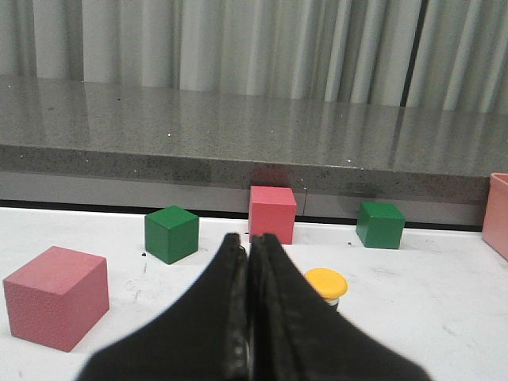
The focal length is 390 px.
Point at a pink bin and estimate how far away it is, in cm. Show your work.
Position in the image: (496, 214)
Edge pixels: (495, 173), (495, 249)
Size in the image = 249 - 173 = 76 px
Real size: about 10.8 cm
Distance from the camera = focal length * real size / size in the image = 390 * 10.8 / 76 = 55.4 cm
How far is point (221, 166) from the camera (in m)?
0.565
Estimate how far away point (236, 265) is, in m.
0.100
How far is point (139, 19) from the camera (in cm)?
109.3
